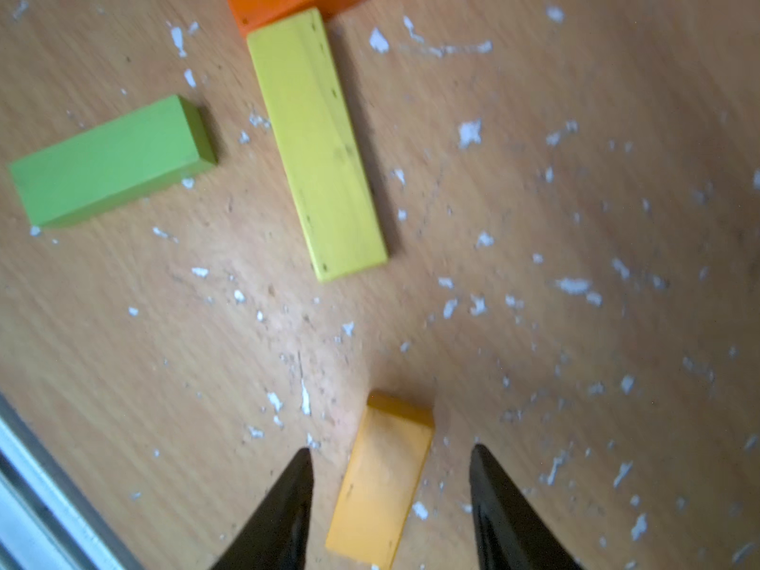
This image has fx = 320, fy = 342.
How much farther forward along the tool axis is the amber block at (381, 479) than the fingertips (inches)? Something like 0.7 inches.
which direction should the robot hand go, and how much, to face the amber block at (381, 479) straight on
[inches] You'd go 0.0 inches to the left and 1.3 inches down.
